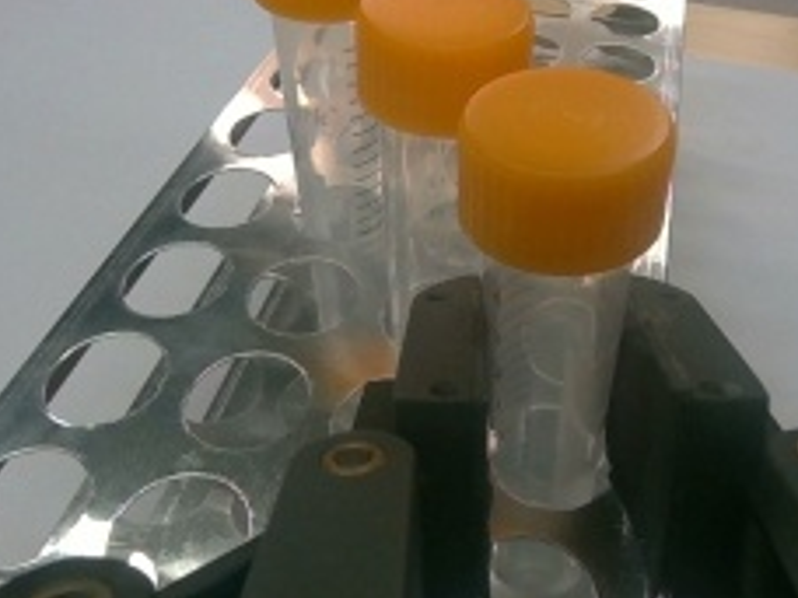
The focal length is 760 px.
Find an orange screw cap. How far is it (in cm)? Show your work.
Pixel: (558, 264)
Edges: (460, 171), (670, 171)
Size in the image = 670 − 460 = 210 px
Physical size ≈ 1.8 cm
Depth = focal length × physical size / size in the image = 760 × 1.8 / 210 = 6.5 cm
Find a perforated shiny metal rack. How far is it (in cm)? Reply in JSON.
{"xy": [106, 438], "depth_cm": 11.2}
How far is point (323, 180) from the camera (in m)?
0.130
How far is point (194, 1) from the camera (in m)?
0.357
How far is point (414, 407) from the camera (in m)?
0.075
